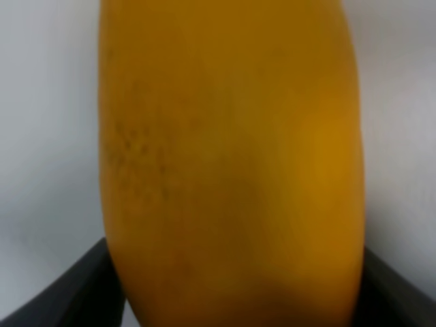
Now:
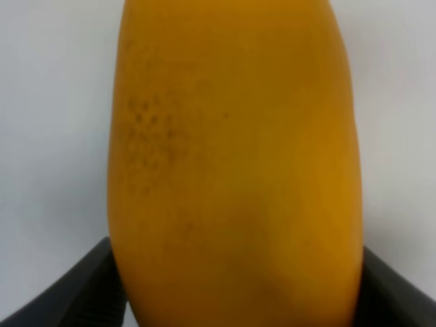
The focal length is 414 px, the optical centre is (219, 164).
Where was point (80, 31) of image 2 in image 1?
out of view
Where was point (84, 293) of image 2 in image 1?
on the gripper
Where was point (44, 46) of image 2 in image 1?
out of view
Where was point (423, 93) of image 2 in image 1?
out of view
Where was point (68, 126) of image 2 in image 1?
out of view
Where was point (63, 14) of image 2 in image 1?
out of view
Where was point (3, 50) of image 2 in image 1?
out of view
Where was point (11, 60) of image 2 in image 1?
out of view
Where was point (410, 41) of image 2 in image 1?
out of view
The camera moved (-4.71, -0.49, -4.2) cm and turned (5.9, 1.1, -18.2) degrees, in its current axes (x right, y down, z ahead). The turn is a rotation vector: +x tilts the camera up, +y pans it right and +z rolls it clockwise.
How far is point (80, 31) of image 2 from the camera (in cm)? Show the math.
In image 1: out of view, so can't triangulate
Depth by eye ≈ 21.2 cm
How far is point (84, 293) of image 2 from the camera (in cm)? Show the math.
In image 1: it moves with the camera, so can't triangulate
Depth by eye ≈ 10.0 cm
